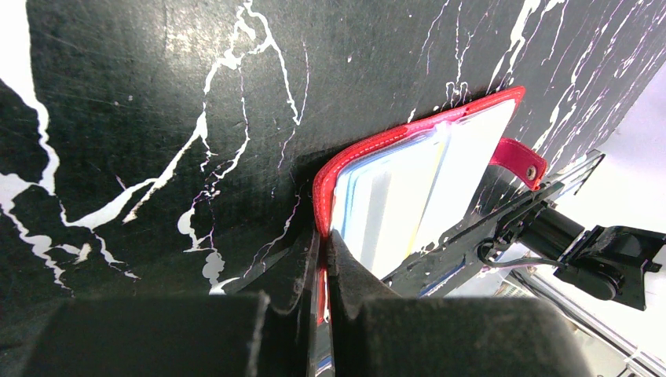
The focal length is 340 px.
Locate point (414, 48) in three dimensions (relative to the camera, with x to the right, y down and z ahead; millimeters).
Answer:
(33, -54, 127)

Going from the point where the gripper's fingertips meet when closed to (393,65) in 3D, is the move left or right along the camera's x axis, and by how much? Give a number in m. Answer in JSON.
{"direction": "right", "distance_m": 0.027}

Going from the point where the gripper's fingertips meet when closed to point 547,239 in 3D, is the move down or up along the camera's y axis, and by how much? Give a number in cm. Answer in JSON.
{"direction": "down", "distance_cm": 4.3}

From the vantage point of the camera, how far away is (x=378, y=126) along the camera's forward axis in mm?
140

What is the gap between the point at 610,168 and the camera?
0.61 meters

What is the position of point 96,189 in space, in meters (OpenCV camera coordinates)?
(-0.056, -0.001, 0.082)

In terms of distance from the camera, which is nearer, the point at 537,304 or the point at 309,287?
the point at 537,304

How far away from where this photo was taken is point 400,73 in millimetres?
130

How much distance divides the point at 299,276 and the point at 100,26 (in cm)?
7.0

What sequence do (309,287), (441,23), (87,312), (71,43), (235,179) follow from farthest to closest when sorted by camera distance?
(441,23) > (235,179) > (309,287) > (71,43) > (87,312)

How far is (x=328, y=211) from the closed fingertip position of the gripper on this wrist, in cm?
2.0

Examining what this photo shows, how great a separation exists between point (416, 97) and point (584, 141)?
442 millimetres

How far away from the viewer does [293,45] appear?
94 millimetres

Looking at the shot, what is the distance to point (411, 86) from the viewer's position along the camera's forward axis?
0.14m

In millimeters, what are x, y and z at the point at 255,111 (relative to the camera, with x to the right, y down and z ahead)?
(-21, -23, 99)

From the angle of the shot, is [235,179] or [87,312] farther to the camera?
[235,179]

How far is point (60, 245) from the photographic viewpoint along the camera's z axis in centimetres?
8.4

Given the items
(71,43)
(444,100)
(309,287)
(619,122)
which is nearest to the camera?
(71,43)

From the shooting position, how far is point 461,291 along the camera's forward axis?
0.49 metres

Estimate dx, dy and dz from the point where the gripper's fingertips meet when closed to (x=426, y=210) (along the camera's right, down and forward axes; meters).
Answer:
(0.060, -0.007, 0.045)

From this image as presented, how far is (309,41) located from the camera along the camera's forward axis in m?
0.10

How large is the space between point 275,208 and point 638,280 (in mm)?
431

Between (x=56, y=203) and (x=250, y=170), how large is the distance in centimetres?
5.1

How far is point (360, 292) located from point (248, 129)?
0.06 meters

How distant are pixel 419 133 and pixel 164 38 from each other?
0.11 m

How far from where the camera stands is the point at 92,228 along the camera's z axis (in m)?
0.09

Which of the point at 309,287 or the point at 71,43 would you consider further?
the point at 309,287
